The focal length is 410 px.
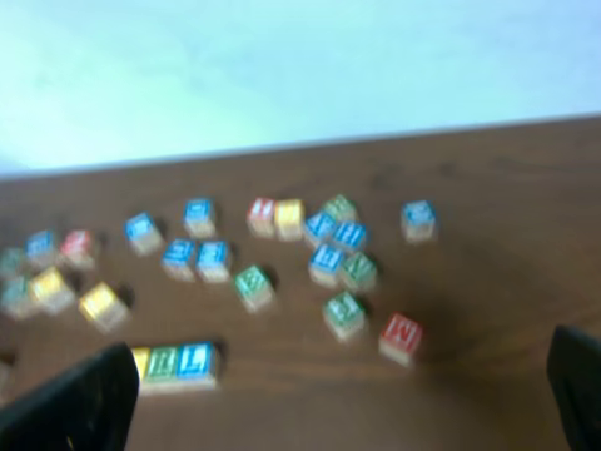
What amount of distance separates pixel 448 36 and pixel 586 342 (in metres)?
0.497

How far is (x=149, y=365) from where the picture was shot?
1.287 feet

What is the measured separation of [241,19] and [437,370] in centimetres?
43.7

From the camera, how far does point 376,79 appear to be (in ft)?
1.731

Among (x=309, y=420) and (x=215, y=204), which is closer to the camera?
(x=309, y=420)

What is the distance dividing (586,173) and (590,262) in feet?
0.474

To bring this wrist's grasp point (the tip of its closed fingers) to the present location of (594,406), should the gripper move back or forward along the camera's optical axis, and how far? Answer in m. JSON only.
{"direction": "back", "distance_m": 0.018}

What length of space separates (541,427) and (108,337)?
43.3 cm

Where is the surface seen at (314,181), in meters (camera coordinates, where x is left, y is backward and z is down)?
(-0.021, -0.558, -0.061)

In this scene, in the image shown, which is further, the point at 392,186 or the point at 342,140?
the point at 342,140

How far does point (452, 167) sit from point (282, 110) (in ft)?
0.807

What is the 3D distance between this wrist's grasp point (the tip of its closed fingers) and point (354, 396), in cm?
30.4

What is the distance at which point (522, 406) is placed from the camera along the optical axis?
0.339 m

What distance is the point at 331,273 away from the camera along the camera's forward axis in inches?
16.83

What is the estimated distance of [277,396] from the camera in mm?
383

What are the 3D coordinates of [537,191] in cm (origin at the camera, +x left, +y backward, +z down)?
(-29.8, -48.7, -4.3)

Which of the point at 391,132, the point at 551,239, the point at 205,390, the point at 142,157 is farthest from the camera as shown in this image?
the point at 142,157

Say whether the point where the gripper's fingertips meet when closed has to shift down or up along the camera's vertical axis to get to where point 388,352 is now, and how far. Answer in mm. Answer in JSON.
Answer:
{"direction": "down", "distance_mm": 87}

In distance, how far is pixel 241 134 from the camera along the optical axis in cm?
60.0

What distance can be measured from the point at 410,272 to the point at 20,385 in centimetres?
42.3

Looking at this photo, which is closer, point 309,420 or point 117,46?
point 309,420

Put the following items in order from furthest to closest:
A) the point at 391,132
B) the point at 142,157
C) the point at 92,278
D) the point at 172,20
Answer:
the point at 142,157, the point at 391,132, the point at 92,278, the point at 172,20

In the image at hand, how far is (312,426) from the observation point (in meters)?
0.360

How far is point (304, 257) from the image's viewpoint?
0.478m

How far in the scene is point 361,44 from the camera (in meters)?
0.493

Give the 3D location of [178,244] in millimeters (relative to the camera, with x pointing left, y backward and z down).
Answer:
(140, -482, 22)

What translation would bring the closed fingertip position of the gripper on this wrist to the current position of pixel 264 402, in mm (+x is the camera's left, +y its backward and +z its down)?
(40, -287, 130)
